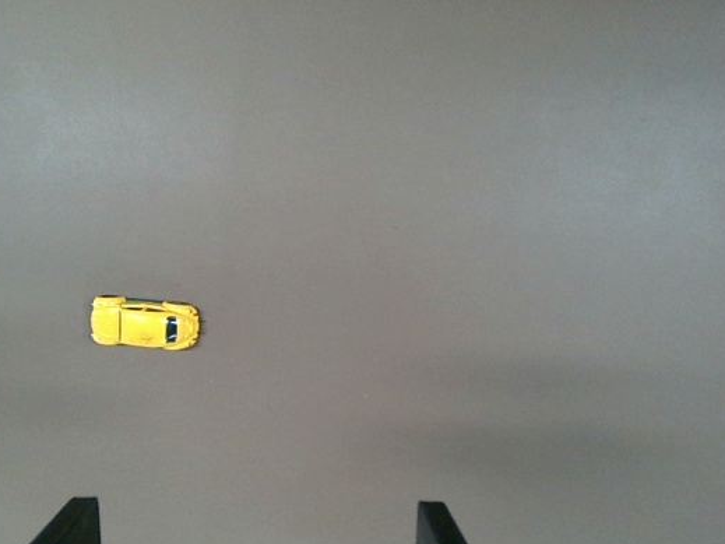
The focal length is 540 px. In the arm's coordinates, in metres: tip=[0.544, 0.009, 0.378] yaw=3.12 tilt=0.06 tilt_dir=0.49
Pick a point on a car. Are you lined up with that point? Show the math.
Car: at (144, 323)
Going straight down, the gripper lands at: (302, 321)
Gap right in the image ≈ -0.148 m
Gap up in the image ≈ 0.003 m
Image right, in the arm's axes = (cos(yaw), sin(yaw)) = (cos(3.12), sin(3.12)) = (-1.000, 0.022)
Image up, in the arm's axes = (-sin(yaw), cos(yaw)) = (-0.022, -1.000)
Move = gap right · image right + gap up · image up = -0.148 · (-1.000, 0.022) + 0.003 · (-0.022, -1.000) = (0.148, -0.006) m
Target = tip + move = (0.544, 0.009) + (0.148, -0.006) = (0.692, 0.003) m
Distance to move = √(0.148² + (-0.006)²) = 0.148 m
Lined up (within 0.02 m)? 0.148 ≥ 0.02, so no
